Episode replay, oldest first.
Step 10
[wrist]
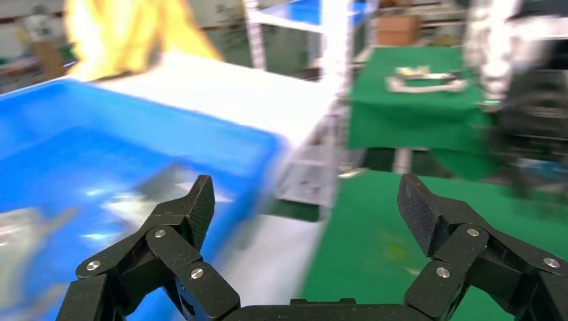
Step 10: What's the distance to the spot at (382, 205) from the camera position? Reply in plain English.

Somewhere near 70 centimeters.

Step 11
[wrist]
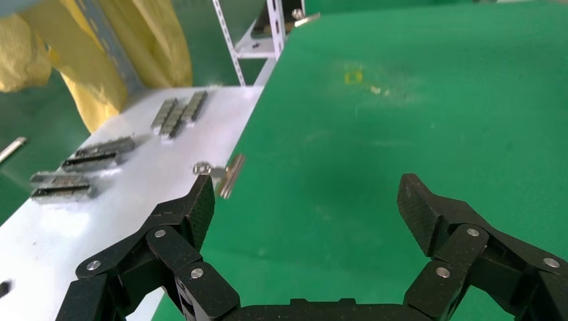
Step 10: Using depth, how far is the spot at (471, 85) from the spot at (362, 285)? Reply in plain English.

That's roughly 80 centimeters.

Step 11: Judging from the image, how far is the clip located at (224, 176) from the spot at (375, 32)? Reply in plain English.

I get 47 centimeters.

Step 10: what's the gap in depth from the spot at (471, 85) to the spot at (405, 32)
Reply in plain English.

162 centimeters, approximately.

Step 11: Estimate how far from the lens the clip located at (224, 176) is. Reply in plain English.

It's 40 centimeters away.

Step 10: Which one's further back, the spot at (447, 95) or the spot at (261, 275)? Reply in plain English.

The spot at (447, 95) is further away.

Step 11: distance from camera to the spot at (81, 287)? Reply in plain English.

8 centimeters or so.

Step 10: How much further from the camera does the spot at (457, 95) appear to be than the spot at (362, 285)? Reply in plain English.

Close to 42 centimeters.

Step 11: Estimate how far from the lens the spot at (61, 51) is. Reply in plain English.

About 64 centimeters from the camera.

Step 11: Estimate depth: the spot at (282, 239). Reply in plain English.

The camera is 32 centimeters from the spot at (282, 239).

